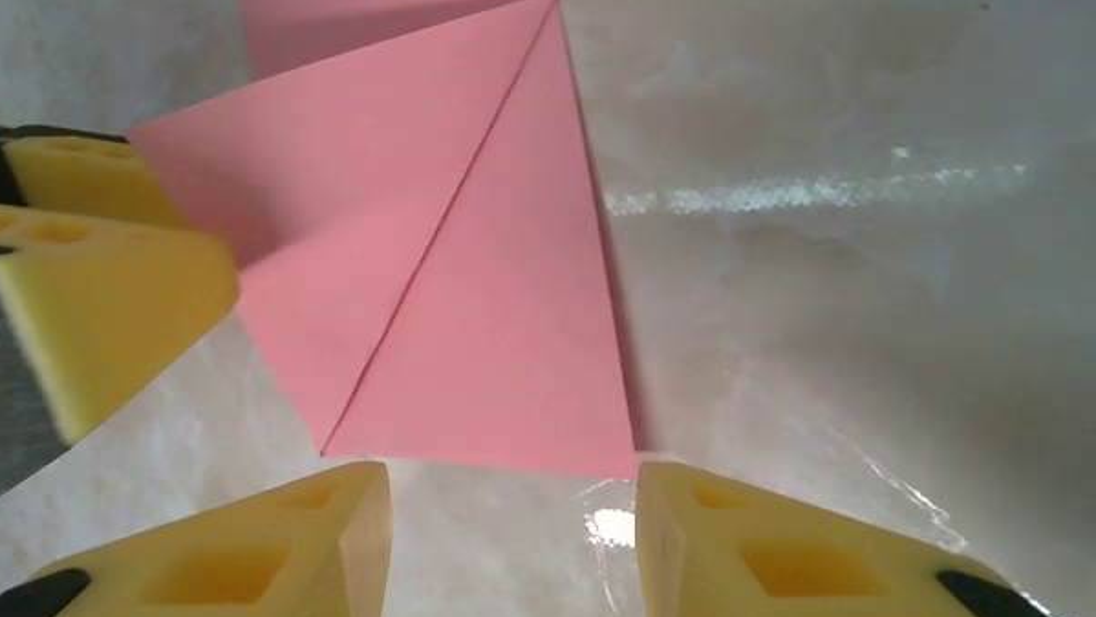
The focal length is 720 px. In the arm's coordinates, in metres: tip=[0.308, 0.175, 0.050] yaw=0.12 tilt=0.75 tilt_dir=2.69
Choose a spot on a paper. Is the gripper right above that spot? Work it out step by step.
Paper: at (474, 253)
Spot straight below the gripper: (662, 411)
Gap right in the image ≈ -0.041 m
Gap up in the image ≈ 0.025 m
Image right, in the arm's axes = (cos(yaw), sin(yaw)) = (cos(0.12), sin(0.12)) = (0.993, 0.120)
Image up, in the arm's axes = (-sin(yaw), cos(yaw)) = (-0.120, 0.993)
Move = gap right × image right + gap up × image up = -0.041 × (0.993, 0.120) + 0.025 × (-0.120, 0.993) = (-0.044, 0.020) m
Target = tip + move = (0.308, 0.175) + (-0.044, 0.020) = (0.264, 0.195) m
Distance to move = √((-0.044)² + 0.020²) = 0.048 m
Lined up (within 0.02 m)? 0.048 ≥ 0.02, so no
